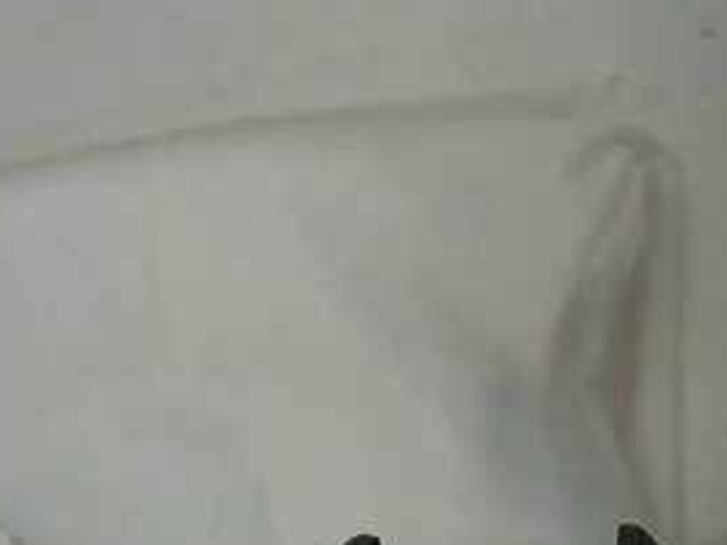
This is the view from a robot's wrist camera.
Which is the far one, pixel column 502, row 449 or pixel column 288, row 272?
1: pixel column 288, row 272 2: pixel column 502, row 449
1: pixel column 288, row 272

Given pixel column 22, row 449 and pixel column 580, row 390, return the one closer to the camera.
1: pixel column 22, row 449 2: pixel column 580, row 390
2: pixel column 580, row 390

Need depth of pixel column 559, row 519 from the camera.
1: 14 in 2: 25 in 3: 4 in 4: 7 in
4: 7 in

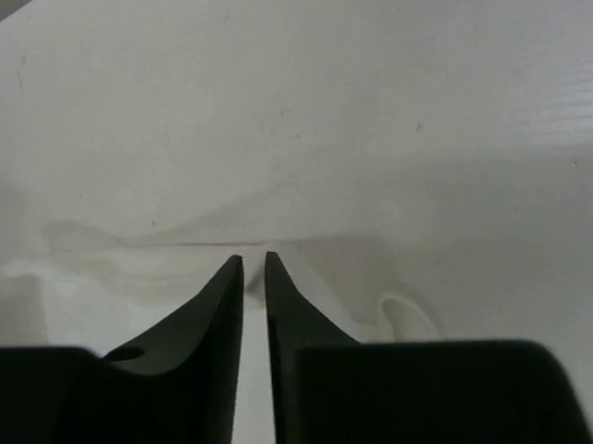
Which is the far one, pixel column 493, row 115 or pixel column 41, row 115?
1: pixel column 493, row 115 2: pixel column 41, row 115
2: pixel column 41, row 115

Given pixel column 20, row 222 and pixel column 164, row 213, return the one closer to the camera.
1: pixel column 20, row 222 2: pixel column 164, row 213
2: pixel column 164, row 213

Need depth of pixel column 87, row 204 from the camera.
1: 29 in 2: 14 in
2: 14 in

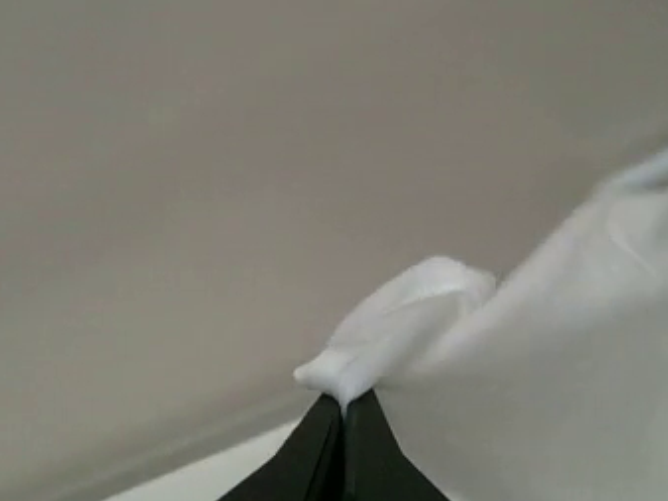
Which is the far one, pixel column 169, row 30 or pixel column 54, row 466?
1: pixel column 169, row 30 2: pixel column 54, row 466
2: pixel column 54, row 466

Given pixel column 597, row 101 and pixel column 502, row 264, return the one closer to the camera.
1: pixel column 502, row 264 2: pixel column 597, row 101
2: pixel column 597, row 101

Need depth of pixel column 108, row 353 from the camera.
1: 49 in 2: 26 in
2: 26 in

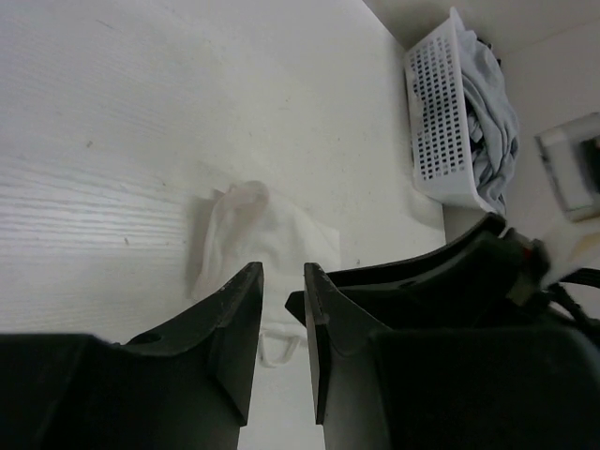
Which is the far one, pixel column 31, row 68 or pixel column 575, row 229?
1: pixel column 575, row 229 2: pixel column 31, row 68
2: pixel column 31, row 68

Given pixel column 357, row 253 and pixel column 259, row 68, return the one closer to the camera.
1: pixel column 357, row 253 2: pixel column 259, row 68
2: pixel column 259, row 68

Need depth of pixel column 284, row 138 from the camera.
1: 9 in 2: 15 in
2: 15 in

